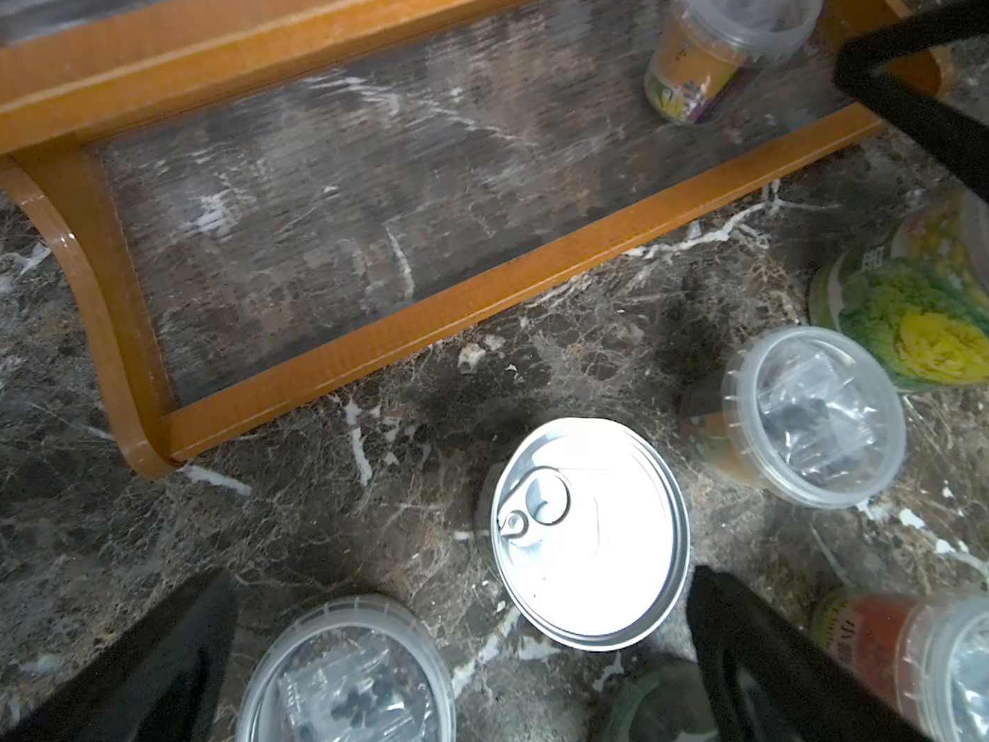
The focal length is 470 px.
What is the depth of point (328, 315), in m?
0.249
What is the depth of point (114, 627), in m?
0.204
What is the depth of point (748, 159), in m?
0.275
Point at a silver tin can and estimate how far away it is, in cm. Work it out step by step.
Location: (580, 515)
Opposite edges: (518, 606), (662, 461)
Apparent size = √((662 − 518)² + (606 − 461)²) = 204 px
Physical size ≈ 7.4 cm
Depth = focal length × physical size / apparent size = 470 × 7.4 / 204 = 17.0 cm
